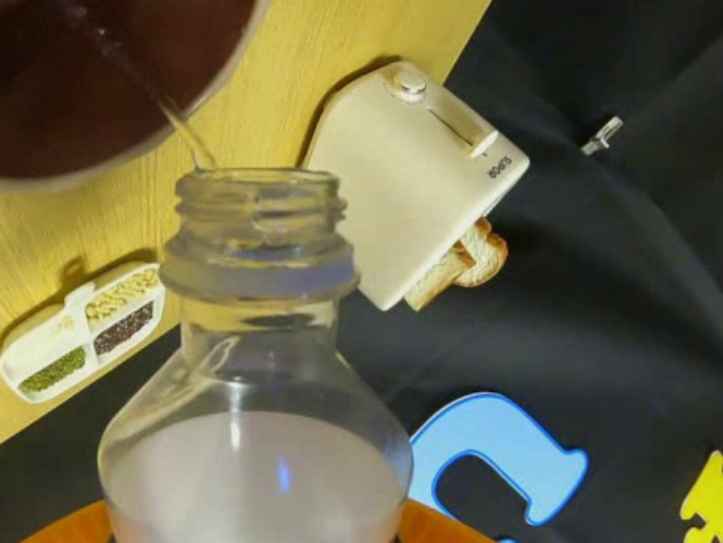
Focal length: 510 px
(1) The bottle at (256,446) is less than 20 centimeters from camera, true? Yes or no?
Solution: yes
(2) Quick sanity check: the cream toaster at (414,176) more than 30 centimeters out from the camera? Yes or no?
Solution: yes
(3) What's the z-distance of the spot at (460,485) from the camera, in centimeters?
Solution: Around 67.5 centimeters.
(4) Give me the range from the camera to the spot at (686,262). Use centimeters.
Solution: About 98.7 centimeters.
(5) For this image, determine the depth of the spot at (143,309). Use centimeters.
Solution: That's 39.2 centimeters.
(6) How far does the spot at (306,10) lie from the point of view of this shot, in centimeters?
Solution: Roughly 29.1 centimeters.
